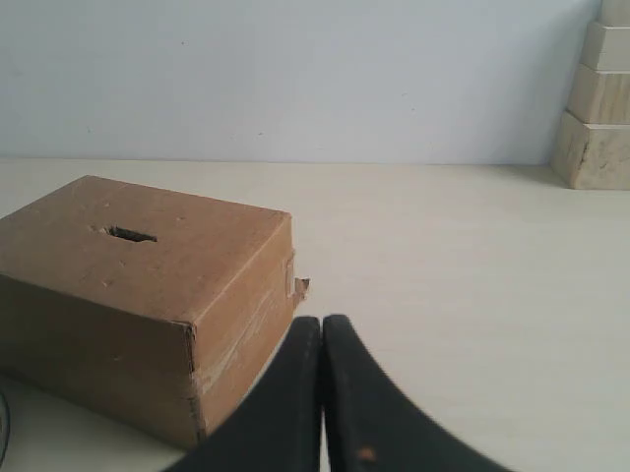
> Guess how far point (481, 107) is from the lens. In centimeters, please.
64.6 centimeters
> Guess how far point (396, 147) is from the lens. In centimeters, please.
68.5 centimeters
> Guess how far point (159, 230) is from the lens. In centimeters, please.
33.3 centimeters
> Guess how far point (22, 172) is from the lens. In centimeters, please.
69.8 centimeters
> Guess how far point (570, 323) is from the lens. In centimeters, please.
40.5 centimeters
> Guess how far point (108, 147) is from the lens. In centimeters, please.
72.6 centimeters
